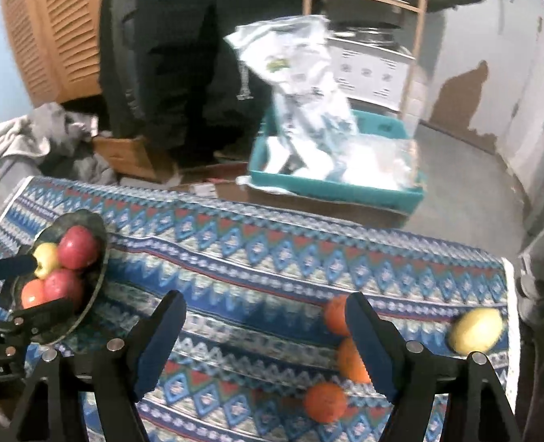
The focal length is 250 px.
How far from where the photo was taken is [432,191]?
3.072 ft

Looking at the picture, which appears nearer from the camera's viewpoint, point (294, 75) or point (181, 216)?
point (181, 216)

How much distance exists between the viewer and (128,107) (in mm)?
543

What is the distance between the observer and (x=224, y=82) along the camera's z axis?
0.520 meters

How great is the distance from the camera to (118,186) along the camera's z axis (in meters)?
0.412

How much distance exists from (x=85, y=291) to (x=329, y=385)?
35.9 cm

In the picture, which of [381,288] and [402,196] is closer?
[381,288]

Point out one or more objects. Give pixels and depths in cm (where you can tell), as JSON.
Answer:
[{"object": "yellow-green apple", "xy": [45, 257]}, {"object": "patterned tablecloth", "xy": [258, 260], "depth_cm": 33.0}]

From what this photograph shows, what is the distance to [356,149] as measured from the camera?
46.3 centimetres

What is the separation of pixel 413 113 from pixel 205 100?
0.828 metres

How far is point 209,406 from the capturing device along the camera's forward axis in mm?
218

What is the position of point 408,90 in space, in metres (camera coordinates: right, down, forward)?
(0.359, -0.346, 0.519)

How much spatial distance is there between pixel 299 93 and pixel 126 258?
425 millimetres

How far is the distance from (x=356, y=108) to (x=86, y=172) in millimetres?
994

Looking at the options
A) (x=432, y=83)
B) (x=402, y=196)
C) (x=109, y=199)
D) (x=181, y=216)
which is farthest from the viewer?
(x=432, y=83)

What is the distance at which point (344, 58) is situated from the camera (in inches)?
20.14

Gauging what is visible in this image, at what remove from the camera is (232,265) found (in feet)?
1.067

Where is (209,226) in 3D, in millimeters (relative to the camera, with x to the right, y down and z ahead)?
(-89, 8, 348)
